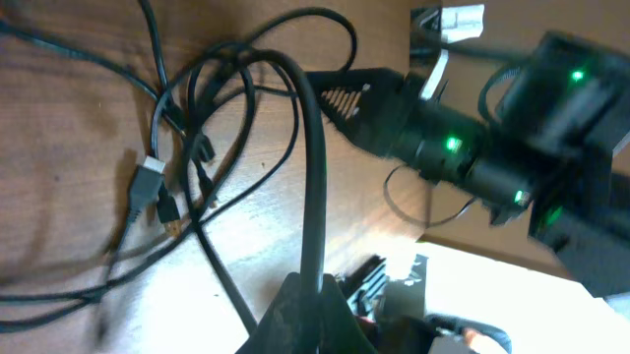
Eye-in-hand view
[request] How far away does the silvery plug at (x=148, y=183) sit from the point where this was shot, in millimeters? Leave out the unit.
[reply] 246
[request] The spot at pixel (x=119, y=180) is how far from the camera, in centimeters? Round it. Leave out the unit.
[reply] 23
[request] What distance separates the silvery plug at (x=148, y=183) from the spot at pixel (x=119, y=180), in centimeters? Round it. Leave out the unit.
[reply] 2
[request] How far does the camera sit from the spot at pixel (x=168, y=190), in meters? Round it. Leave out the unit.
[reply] 0.27
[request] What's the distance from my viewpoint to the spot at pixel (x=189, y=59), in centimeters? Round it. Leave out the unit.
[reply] 27
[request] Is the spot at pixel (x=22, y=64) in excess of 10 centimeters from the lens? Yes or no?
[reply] yes
